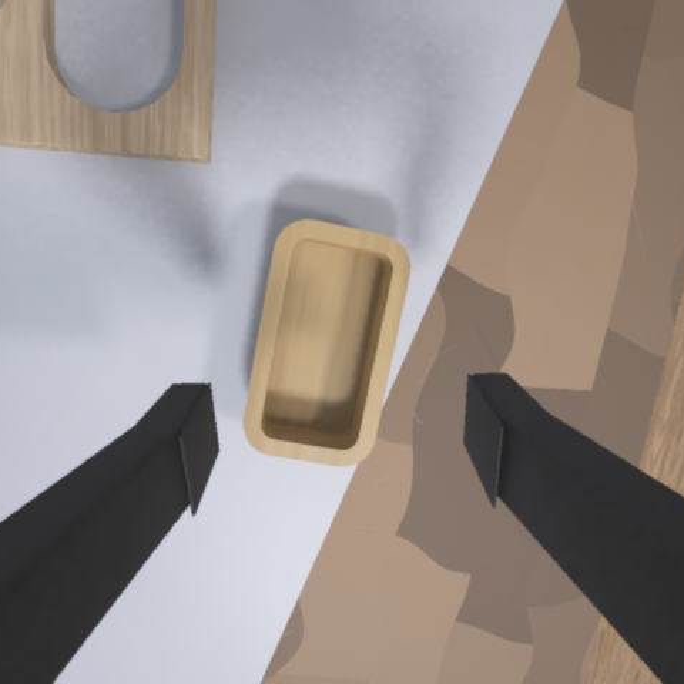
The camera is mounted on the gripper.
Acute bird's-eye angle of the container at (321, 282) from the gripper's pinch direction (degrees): 77
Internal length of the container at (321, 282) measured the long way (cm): 6.6
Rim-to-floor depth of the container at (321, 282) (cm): 1.7
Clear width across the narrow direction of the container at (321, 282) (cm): 3.3
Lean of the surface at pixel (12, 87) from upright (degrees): 90
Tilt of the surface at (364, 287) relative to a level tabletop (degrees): 0
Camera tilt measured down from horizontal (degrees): 81
